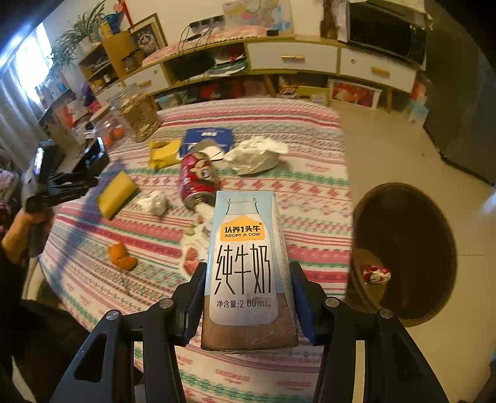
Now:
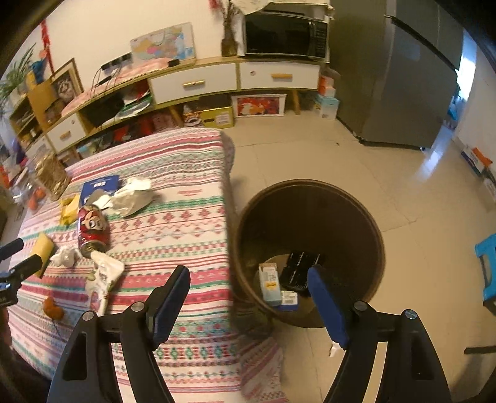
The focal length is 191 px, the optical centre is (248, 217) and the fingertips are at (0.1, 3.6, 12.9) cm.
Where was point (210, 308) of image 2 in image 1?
[331, 289]
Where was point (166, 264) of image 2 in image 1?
[292, 236]
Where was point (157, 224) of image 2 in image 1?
[283, 191]
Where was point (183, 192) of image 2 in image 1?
[311, 166]
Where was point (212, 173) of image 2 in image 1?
[338, 155]
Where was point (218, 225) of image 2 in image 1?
[345, 209]
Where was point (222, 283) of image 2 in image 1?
[345, 267]
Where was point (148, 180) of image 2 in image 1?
[284, 143]
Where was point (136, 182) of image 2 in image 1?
[269, 142]
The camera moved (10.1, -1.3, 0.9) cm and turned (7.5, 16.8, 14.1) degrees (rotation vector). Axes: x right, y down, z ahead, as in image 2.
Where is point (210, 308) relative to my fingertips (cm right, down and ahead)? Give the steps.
Match in image 1: (331, 289)
Lens distortion: too large to triangulate
Depth by eye ~ 20.1 cm
Right of the camera ~ -4.4 cm
Down from the camera ~ 10.5 cm
Offset = (right, down, depth) - fingertips = (-4.4, 10.5, 20.1) - (0.1, 3.6, 12.9) = (-4.5, 6.9, 7.2) cm
Would closing now pinch that exact spot? no
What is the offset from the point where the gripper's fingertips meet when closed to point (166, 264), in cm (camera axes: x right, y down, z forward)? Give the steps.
Match in image 1: (292, 236)
Lens distortion: too large to triangulate
Depth by eye ~ 22.9 cm
Right of the camera ~ -10.8 cm
Down from the camera ~ 6.2 cm
Offset = (right, down, depth) - fingertips = (-10.8, 6.2, 22.9) - (0.1, 3.6, 12.9) = (-10.9, 2.6, 10.0) cm
Would closing now pinch that exact spot? no
